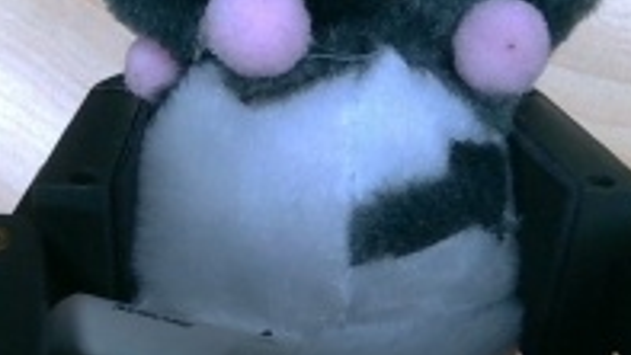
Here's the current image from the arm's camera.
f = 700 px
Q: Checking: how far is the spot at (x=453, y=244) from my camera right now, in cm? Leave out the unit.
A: 8.0
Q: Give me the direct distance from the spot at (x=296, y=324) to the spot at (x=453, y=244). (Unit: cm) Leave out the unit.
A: 1.9
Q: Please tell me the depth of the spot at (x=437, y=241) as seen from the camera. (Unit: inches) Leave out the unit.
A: 3.1
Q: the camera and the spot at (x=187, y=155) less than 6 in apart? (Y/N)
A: Y
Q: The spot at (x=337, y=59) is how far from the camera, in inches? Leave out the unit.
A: 3.0
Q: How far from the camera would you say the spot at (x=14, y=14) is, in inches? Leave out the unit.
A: 10.0
